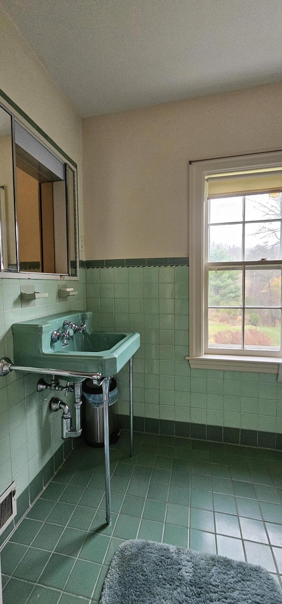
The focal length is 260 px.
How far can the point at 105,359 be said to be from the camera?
1202 mm

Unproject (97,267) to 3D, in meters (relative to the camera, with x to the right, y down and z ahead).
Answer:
(-0.35, -0.27, 2.09)

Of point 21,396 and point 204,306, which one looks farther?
point 204,306

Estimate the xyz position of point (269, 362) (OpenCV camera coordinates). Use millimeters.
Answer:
(886, 419, 1803)

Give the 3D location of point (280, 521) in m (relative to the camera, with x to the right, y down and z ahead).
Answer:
(0.70, 1.11, 1.32)

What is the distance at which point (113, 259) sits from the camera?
205 centimetres

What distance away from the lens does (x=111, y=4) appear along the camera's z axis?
1.21 metres

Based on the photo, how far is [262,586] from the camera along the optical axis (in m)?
1.02

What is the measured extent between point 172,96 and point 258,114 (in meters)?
0.59

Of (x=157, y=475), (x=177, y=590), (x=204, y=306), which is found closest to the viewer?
(x=177, y=590)

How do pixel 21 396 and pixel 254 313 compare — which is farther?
pixel 254 313

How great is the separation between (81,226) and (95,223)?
0.11m

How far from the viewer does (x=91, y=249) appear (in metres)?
2.09

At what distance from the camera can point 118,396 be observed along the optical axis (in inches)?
84.4

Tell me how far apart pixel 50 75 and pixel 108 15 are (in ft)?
1.74

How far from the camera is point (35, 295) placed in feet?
4.54

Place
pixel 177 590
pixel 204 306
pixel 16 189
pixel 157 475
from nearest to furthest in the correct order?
pixel 177 590 → pixel 16 189 → pixel 157 475 → pixel 204 306

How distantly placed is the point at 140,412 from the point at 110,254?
1292 mm

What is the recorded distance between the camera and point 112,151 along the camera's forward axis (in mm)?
1985

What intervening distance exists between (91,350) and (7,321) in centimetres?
73

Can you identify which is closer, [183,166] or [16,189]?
[16,189]

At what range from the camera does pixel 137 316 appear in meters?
2.04

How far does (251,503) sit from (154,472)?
1.87 feet
